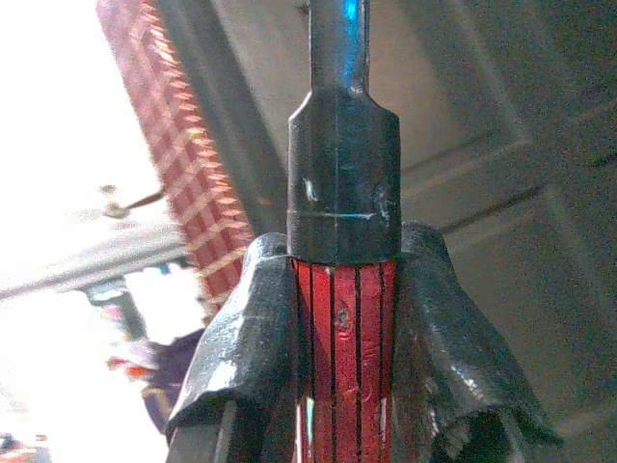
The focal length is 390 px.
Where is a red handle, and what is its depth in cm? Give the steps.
Location: (345, 315)
Opposite edges: (308, 361), (390, 361)
Span in pixels = 390 - 308 = 82 px
Real span ~ 1.6 cm
Depth = focal length * real span / span in pixels = 390 * 1.6 / 82 = 7.6 cm
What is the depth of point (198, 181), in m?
0.731
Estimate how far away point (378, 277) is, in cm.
7.2
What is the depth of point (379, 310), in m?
0.073
